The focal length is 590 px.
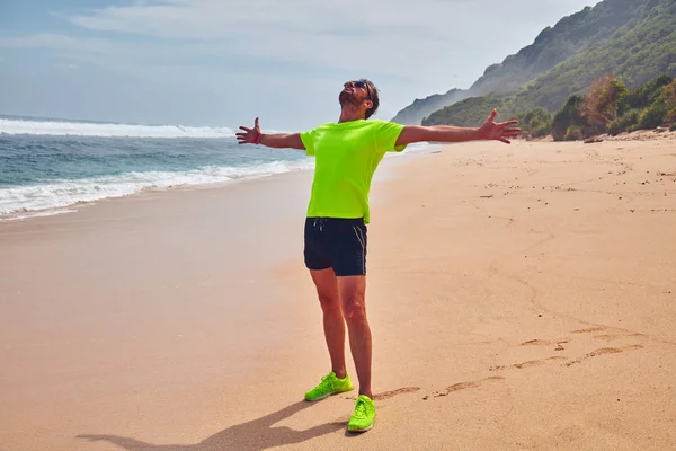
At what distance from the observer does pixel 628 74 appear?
67.1 meters

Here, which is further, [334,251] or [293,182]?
[293,182]

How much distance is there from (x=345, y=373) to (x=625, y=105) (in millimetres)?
40350

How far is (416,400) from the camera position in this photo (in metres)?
3.26

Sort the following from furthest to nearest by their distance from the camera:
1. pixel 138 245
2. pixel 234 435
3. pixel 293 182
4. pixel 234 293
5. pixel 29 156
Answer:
pixel 29 156
pixel 293 182
pixel 138 245
pixel 234 293
pixel 234 435

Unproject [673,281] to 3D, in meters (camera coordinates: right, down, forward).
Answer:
(2.77, 0.46, 4.86)

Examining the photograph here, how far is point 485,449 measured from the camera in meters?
2.67

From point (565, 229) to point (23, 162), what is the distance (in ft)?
74.3

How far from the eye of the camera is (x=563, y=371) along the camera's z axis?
3.39 metres

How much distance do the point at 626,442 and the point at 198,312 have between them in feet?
11.4

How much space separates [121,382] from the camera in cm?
368

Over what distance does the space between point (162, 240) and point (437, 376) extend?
5697 mm

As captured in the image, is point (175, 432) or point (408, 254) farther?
point (408, 254)

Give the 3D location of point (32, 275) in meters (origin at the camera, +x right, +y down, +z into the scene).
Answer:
(-3.33, 0.55, 6.39)

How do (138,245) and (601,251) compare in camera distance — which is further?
(138,245)

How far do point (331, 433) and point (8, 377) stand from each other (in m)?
2.23

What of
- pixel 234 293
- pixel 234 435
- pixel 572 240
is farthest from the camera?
pixel 572 240

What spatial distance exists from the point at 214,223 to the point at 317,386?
21.7ft

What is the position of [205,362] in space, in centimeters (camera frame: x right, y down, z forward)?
(-90, 93, 398)

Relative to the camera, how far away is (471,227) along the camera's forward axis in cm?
805

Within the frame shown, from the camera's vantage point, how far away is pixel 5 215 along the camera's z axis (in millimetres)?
10727

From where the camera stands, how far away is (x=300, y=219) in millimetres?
10328

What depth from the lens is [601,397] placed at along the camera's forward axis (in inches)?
118
